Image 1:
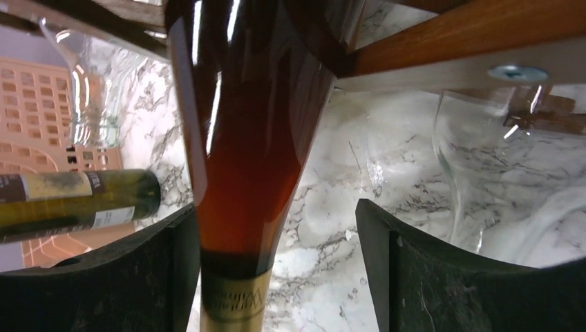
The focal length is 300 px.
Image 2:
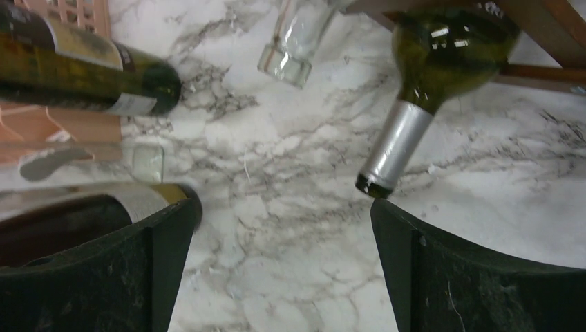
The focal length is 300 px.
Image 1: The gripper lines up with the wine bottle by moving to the left.
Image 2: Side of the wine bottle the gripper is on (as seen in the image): left
